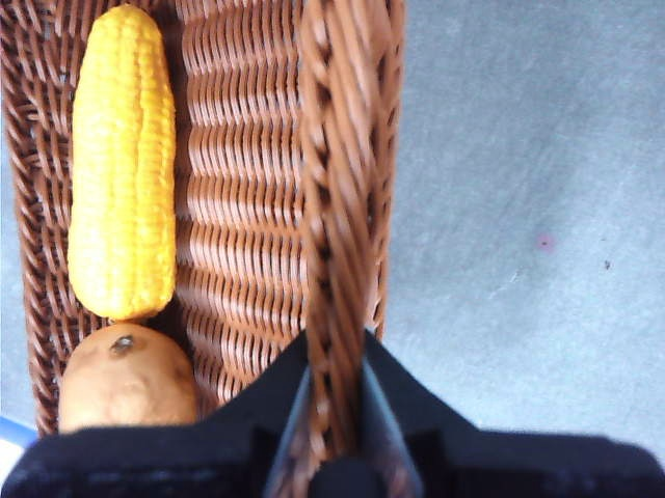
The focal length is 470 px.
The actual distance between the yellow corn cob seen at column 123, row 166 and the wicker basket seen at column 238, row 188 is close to 4.9 centimeters.
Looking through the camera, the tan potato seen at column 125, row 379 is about 18.3 centimeters away.
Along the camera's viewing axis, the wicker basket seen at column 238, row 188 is 19.4 centimeters out.
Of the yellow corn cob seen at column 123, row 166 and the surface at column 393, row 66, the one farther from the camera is the yellow corn cob seen at column 123, row 166.
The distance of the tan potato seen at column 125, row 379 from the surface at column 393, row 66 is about 15.3 centimeters.
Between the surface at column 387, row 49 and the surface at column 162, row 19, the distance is 16.0 centimeters.
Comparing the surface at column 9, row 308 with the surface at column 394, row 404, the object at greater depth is the surface at column 9, row 308.
